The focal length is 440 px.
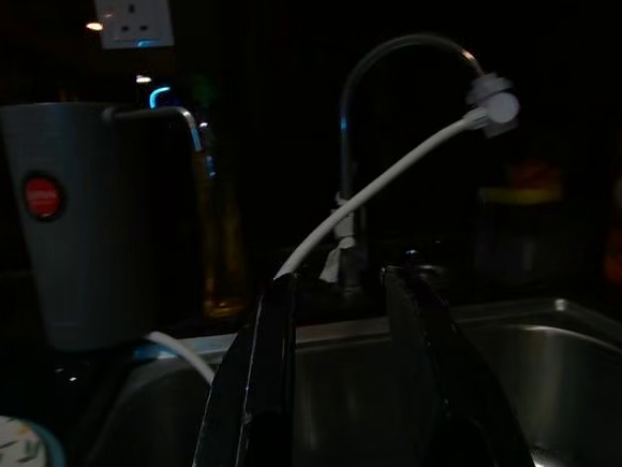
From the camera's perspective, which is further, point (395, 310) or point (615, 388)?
point (615, 388)

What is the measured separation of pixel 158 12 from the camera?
1.645 ft

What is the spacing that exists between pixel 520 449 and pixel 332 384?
1.402ft

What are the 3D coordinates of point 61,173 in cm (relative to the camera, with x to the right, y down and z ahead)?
(-22.8, -5.5, 39.2)

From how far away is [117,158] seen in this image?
40.9cm

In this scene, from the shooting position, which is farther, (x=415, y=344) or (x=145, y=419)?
(x=145, y=419)

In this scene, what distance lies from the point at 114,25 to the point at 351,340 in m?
0.454

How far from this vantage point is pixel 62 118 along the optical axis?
0.382 metres

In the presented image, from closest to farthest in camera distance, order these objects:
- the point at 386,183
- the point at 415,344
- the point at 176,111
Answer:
the point at 415,344 → the point at 176,111 → the point at 386,183

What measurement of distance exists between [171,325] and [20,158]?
0.727 feet

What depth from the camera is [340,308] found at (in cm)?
51.5

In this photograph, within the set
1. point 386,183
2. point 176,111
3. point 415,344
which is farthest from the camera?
point 386,183

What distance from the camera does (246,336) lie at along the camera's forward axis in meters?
0.081

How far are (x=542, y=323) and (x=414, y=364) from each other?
0.488m

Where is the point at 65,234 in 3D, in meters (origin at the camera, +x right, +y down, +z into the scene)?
(-0.230, 0.001, 0.405)

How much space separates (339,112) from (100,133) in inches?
10.03

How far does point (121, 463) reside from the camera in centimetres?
36.0

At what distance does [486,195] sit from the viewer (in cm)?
56.2

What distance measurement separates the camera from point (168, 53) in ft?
1.688

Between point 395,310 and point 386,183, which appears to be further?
point 386,183

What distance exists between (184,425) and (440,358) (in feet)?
1.366

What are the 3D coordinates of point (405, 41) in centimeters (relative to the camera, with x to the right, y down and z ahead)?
(10.0, -20.4, 45.3)

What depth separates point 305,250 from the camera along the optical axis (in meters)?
0.401
